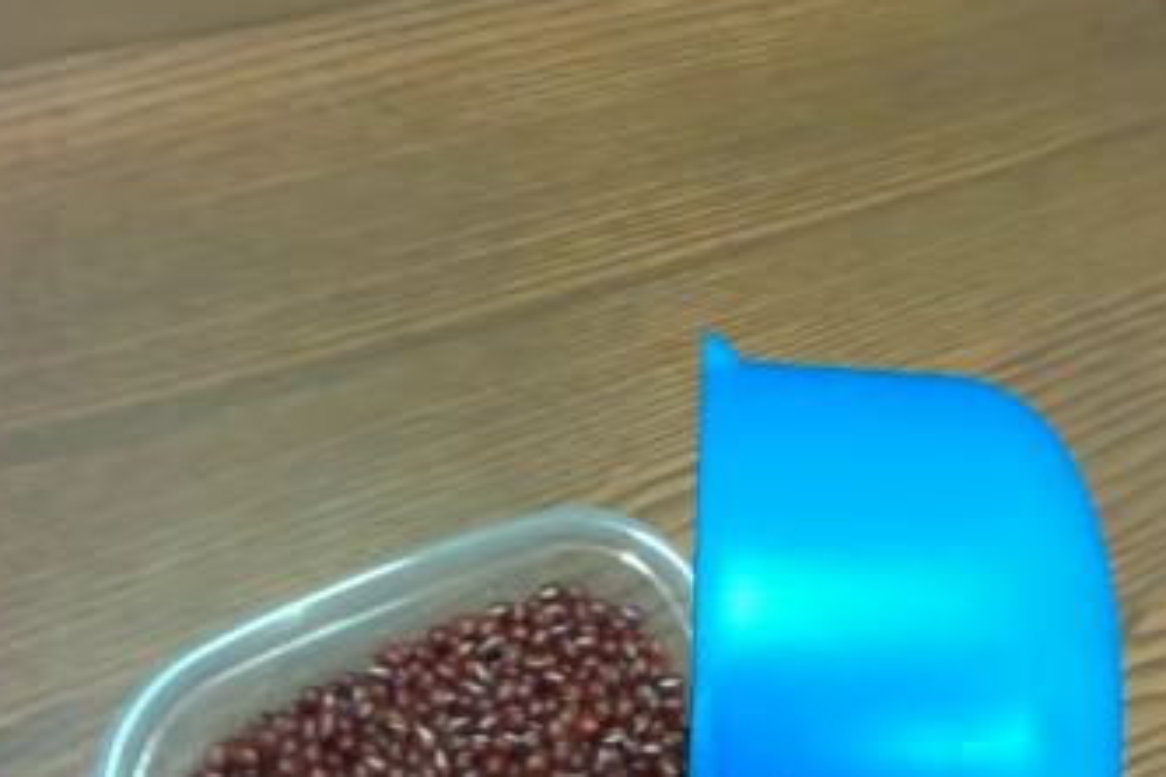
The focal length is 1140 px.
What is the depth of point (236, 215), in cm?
41.9
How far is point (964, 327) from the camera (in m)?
0.471
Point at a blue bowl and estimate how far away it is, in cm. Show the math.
Location: (905, 621)
Edge pixels: (696, 667), (1120, 678)
Apparent size = √((1120 - 696)² + (678 - 667)²) = 424 px
Physical size ≈ 3.9 cm
Depth = focal length · physical size / apparent size = 1140 · 3.9 / 424 = 10.5 cm
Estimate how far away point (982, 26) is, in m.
0.566
